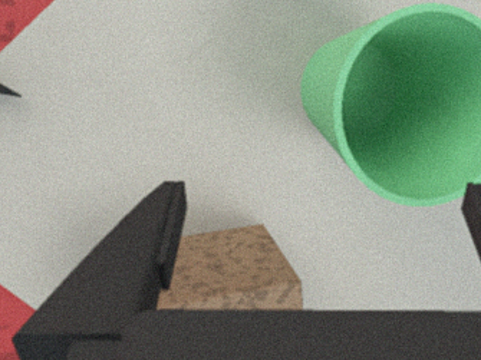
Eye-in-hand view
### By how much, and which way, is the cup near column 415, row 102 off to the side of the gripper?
55 mm right.

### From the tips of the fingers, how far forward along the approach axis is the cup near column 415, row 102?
129 mm.

